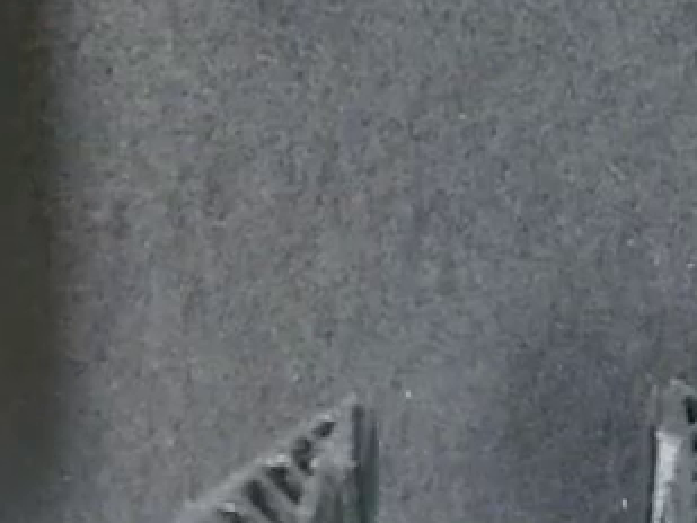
In this picture, how far from the camera is the spot at pixel column 621, row 461? Tell me briefly.

6.6 in from the camera.

Guess how far the spot at pixel column 276, row 43 is from the lens. Tell me briefly.

Roughly 7.6 in.

Estimate how far from the lens the spot at pixel column 418, row 39 is. Tell me briefly.

7.5 in or so.

Estimate the distance between the camera and the spot at pixel column 477, row 98. Tell me briefly.

It's roughly 7.4 in from the lens.

distance from camera to the spot at pixel column 420, row 409? Tell me briefly.

Looks like 6.8 in.

